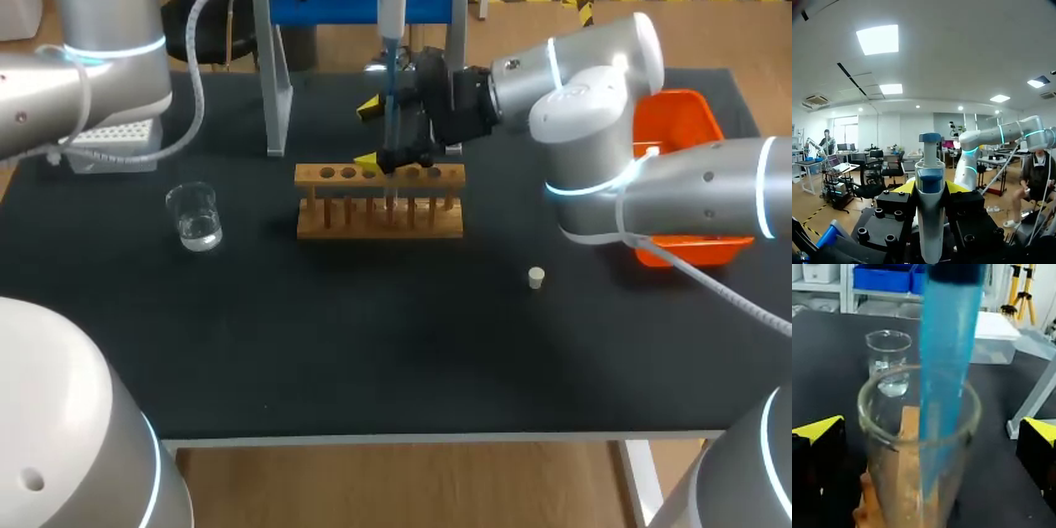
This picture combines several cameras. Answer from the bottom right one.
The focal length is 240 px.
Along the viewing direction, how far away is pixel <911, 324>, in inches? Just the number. 23.3
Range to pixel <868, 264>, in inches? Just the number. 70.6
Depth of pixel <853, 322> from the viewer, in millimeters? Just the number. 575
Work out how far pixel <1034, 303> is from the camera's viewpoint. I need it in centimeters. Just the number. 217.2
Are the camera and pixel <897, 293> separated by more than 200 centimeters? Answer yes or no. no
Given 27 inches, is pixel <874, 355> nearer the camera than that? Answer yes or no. yes
